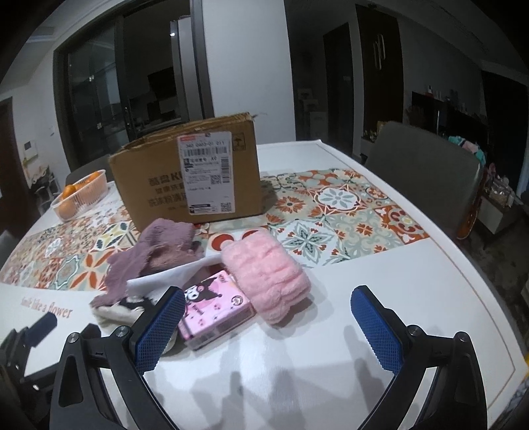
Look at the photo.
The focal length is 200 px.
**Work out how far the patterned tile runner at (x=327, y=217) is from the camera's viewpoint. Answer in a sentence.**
I'd estimate 30.8cm.

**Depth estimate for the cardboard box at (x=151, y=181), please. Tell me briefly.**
Close to 26.2cm.

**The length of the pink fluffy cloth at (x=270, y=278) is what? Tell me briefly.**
Probably 7.5cm.

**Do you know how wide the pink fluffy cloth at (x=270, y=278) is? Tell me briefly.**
Approximately 4.9cm.

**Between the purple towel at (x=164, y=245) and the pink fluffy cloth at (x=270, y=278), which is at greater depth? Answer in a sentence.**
The purple towel is more distant.

